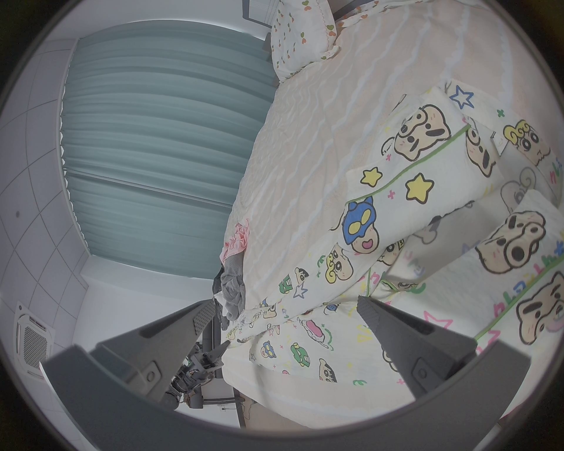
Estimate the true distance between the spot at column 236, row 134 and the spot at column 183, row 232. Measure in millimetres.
1378 mm
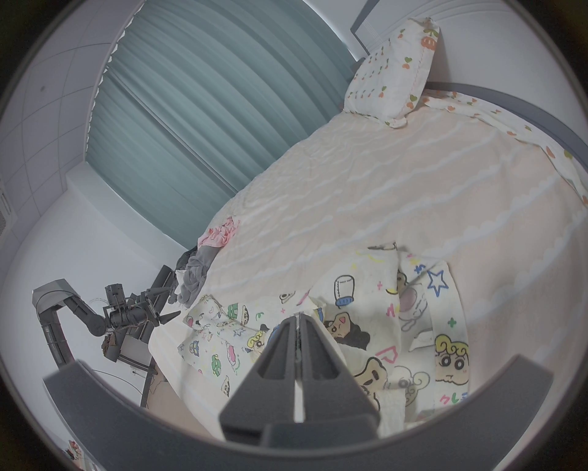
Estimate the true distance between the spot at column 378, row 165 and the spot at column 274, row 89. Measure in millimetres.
1314 mm
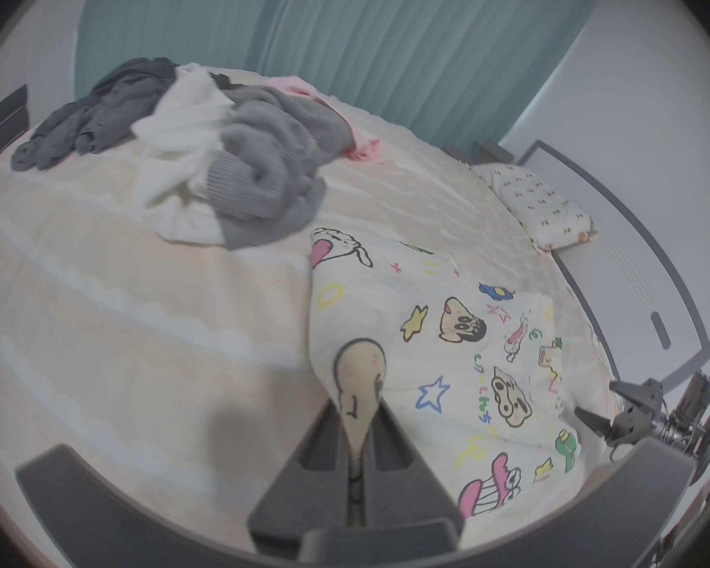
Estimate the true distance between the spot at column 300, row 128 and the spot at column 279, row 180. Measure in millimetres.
121 mm
